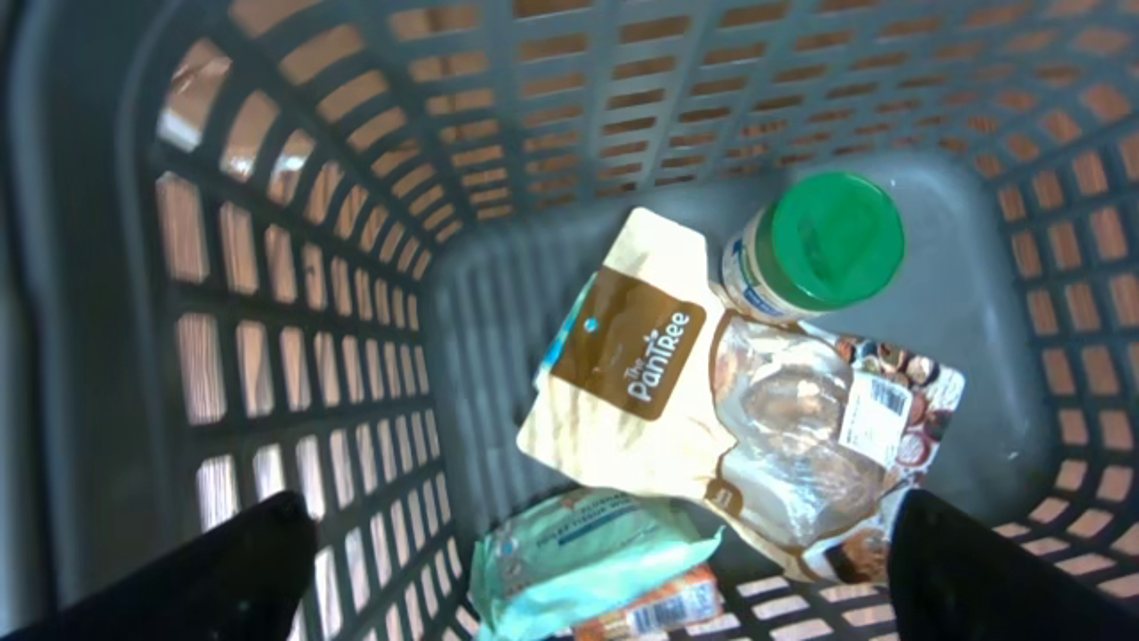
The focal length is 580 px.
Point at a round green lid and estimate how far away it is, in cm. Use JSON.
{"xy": [837, 225], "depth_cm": 27.6}
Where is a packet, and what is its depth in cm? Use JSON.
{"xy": [737, 415], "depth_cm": 32.1}
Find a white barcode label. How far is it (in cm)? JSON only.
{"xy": [876, 417], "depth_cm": 32.4}
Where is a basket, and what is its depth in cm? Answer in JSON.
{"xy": [330, 178], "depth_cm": 21.3}
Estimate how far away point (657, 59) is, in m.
0.220
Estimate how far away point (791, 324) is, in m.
0.349
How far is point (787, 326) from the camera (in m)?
0.348
